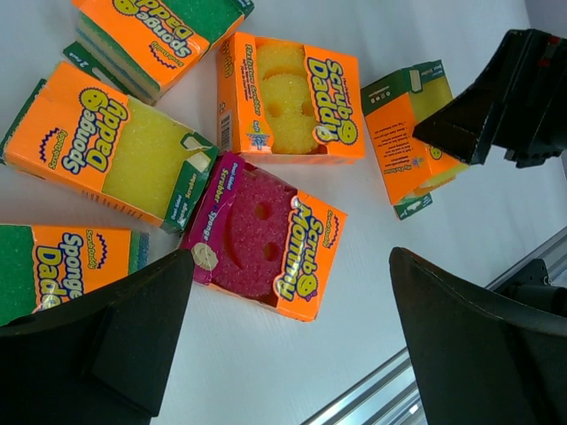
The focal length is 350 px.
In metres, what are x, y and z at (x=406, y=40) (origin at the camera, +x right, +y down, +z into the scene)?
(0.153, -0.224, 0.445)

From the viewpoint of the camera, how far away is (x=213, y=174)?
0.881 ft

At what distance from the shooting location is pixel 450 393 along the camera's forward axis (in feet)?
0.303

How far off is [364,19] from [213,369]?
0.416m

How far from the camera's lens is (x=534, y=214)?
0.569m

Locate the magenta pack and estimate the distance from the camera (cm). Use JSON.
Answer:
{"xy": [258, 234], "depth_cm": 28.5}

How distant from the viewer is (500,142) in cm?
28.9

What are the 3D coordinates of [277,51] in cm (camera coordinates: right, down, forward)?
(-0.9, -14.3, 30.4)

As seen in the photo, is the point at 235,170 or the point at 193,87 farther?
the point at 193,87

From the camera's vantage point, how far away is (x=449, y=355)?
3.67 inches

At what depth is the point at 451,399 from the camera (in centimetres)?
9.3

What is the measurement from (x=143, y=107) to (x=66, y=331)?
20.7 centimetres

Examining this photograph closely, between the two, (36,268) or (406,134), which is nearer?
(36,268)

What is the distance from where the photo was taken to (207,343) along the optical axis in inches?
11.71

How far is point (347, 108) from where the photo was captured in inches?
13.22

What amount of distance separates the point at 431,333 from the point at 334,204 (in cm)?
27.2

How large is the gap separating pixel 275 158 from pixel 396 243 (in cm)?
19.3

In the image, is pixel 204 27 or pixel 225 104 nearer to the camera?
pixel 204 27
